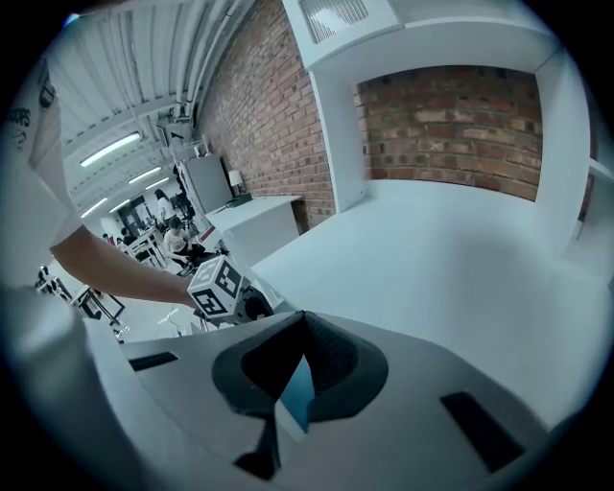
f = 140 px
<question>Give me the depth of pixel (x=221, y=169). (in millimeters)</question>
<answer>Approximately 1868 mm</answer>
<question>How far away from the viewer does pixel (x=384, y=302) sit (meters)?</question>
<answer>Approximately 0.20 m</answer>
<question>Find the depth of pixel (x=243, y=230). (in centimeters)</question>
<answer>Approximately 87 cm</answer>
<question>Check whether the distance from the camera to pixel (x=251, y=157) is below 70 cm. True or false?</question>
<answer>False</answer>
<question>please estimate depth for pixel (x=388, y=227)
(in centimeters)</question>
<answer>Approximately 38 cm</answer>
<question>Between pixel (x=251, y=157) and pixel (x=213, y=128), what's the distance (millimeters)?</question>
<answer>Approximately 1211 mm</answer>
